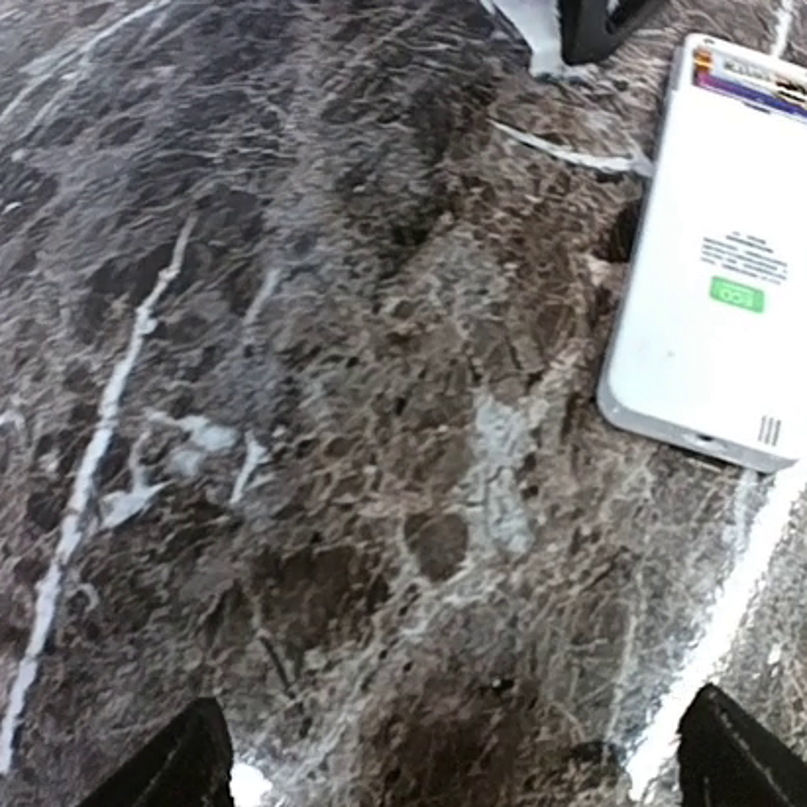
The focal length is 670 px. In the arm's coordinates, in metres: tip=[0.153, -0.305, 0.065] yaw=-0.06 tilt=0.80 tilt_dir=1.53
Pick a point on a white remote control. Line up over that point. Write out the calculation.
White remote control: at (719, 352)
Going straight down, the gripper lands at: (463, 698)
Error right in the picture ≈ 0.063 m
Error up in the picture ≈ 0.076 m
Picture right, in the arm's axes = (cos(yaw), sin(yaw)) = (cos(-0.06), sin(-0.06)) = (0.998, -0.060)
Picture up, in the arm's axes = (-sin(yaw), cos(yaw)) = (0.060, 0.998)
Move = error right × picture right + error up × picture up = 0.063 × (0.998, -0.060) + 0.076 × (0.060, 0.998) = (0.067, 0.072) m
Target = tip + move = (0.153, -0.305) + (0.067, 0.072) = (0.220, -0.233) m
Distance to move = √(0.067² + 0.072²) = 0.098 m
Already lined up (within 0.02 m)? 0.098 ≥ 0.02, so no
